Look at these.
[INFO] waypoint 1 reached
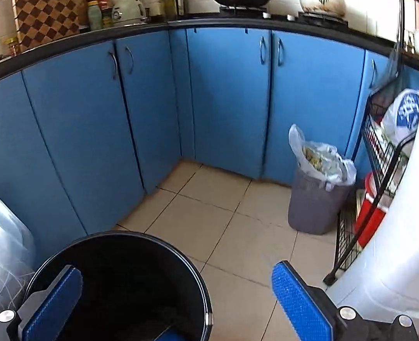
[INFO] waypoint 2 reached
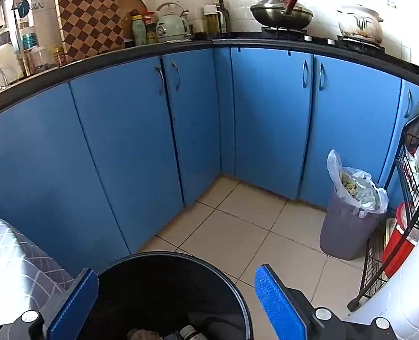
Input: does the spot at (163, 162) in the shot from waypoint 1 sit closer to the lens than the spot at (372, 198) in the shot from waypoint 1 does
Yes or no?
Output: No
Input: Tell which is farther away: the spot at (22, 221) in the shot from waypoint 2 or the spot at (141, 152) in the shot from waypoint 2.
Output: spot at (141, 152) in the shot from waypoint 2
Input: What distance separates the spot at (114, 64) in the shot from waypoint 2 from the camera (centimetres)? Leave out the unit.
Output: 60.7
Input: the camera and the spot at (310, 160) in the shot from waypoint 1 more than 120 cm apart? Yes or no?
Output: No
